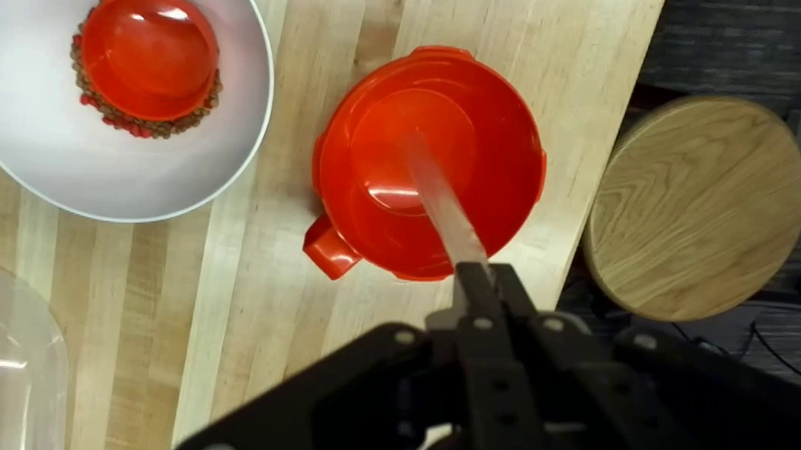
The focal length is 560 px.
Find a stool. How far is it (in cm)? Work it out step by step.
Position in the image: (698, 206)
Edge pixels: (662, 321), (737, 98)
Apparent size = √((737 − 662)² + (321 − 98)²) = 235 px
Physical size ≈ 32.8 cm
Depth = focal length × physical size ÷ apparent size = 560 × 32.8 ÷ 235 = 78.2 cm
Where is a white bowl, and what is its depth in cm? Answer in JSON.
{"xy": [106, 176], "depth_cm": 36.1}
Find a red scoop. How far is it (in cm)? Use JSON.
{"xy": [149, 49], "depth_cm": 35.1}
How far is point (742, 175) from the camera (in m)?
0.778
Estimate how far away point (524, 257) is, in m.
0.455
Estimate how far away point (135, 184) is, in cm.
36.3
